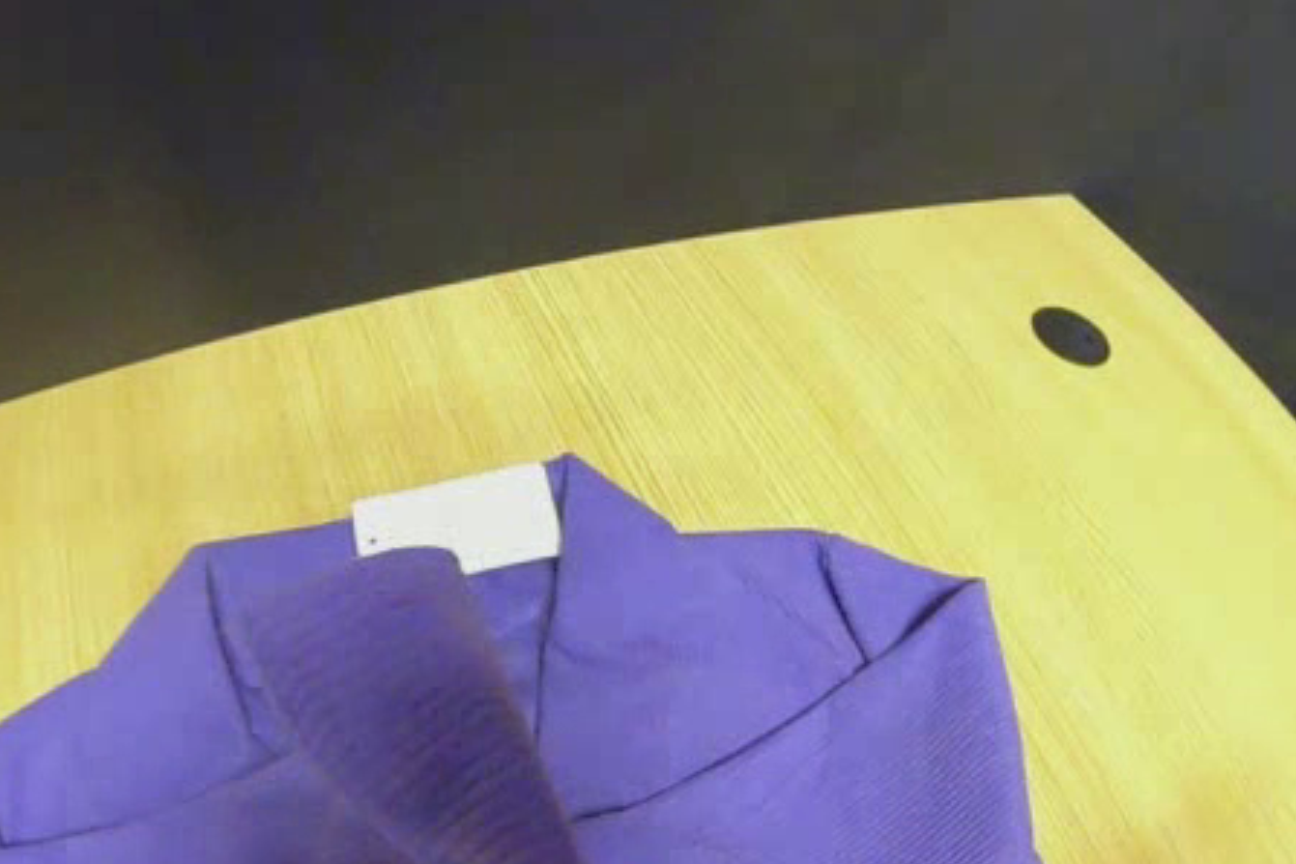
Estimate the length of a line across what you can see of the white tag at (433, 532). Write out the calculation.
Actual size ≈ 9.0 cm
Endpoints: (360, 549), (556, 506)
Size in pixels = √((556 - 360)² + (549 - 506)²) = 201 px
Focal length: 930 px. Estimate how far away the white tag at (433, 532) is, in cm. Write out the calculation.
Depth = focal length × actual size / size in pixels = 930 × 9.0 / 201 = 41.6 cm
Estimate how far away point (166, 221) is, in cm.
37.7
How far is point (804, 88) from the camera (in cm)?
41.1
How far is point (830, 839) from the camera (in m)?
0.334
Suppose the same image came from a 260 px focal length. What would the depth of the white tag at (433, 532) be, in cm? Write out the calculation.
Depth = focal length × actual size / size in pixels = 260 × 9.0 / 201 = 11.6 cm
